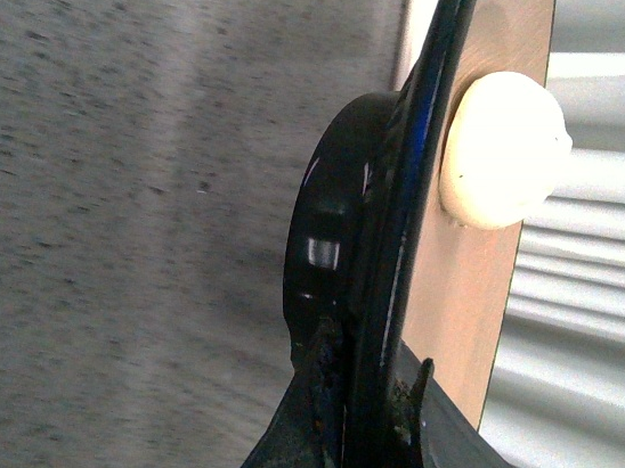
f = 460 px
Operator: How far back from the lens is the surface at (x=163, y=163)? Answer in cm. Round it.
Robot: I'd estimate 16 centimetres.
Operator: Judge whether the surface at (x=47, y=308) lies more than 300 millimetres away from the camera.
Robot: No
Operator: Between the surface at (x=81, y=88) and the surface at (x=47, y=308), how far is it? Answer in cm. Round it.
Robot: I get 6 centimetres.
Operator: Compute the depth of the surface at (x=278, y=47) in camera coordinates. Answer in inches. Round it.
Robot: That's 8 inches.
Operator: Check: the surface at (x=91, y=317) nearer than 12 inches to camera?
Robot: Yes
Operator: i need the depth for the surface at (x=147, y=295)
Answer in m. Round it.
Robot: Roughly 0.16 metres from the viewpoint.
